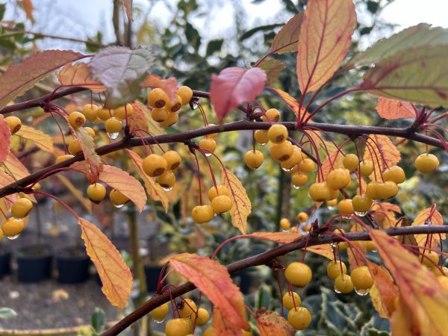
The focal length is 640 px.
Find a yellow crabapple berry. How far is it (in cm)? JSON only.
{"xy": [298, 274], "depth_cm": 33.7}
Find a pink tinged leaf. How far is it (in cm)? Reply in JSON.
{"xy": [235, 89], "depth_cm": 29.1}
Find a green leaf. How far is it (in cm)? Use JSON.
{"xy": [121, 72], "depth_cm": 29.8}
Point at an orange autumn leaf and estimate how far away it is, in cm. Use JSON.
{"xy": [107, 264], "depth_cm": 37.0}
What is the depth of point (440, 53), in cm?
27.9
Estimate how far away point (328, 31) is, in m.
0.313
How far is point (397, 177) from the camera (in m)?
0.366
